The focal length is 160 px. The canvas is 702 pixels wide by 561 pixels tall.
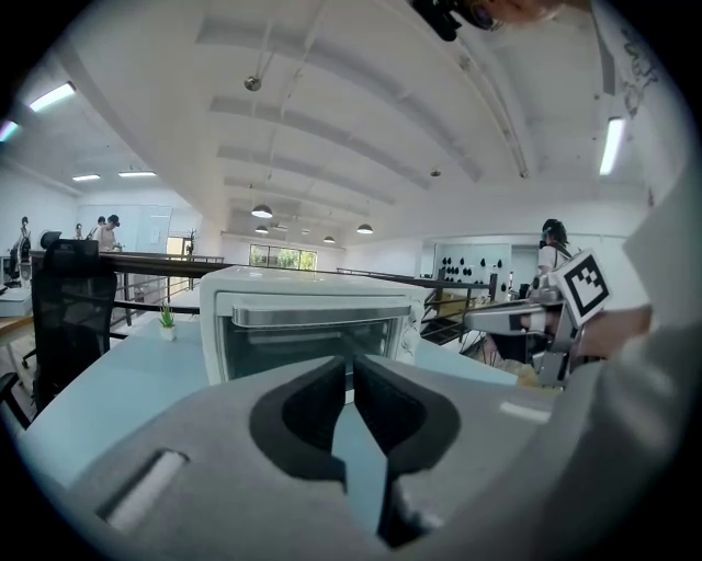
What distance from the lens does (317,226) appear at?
5869mm

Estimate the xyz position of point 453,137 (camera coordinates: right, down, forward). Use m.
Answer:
(1.848, -2.459, 2.129)

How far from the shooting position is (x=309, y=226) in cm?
577.1

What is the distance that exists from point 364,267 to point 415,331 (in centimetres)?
545.9

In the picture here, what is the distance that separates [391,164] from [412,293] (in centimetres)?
408.1

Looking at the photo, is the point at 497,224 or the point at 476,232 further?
the point at 476,232

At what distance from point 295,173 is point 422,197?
3.626 metres

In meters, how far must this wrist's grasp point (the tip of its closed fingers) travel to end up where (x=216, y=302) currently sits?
0.184

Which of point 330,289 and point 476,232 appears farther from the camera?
point 476,232

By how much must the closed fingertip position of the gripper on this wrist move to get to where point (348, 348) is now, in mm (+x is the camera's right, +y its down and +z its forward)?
(-12, 155, 332)

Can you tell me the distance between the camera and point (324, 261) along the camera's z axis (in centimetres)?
587.7

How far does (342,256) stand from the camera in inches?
233.98

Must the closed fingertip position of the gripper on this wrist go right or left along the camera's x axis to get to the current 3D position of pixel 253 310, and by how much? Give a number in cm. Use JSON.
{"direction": "left", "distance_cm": 11.0}

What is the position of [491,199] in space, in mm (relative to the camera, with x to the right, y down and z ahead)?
(3279, -1742, 2910)

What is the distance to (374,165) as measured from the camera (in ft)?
11.548

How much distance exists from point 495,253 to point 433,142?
3785 millimetres

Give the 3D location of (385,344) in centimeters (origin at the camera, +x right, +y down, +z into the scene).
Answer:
(8.3, 16.0, 35.9)

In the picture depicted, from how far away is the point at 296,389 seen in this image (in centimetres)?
6.3

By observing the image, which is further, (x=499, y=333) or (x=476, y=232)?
(x=476, y=232)

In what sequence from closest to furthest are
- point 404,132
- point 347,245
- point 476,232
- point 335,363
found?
1. point 335,363
2. point 404,132
3. point 476,232
4. point 347,245

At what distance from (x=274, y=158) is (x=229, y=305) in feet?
14.398

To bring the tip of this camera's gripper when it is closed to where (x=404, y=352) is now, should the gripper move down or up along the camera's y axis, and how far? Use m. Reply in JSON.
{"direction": "down", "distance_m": 0.125}

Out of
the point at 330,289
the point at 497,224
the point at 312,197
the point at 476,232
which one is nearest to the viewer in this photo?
the point at 330,289

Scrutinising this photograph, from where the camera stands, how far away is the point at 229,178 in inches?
137.94

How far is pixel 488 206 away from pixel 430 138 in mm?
2088

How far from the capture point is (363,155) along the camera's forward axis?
306.4 centimetres

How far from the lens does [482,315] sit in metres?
0.170
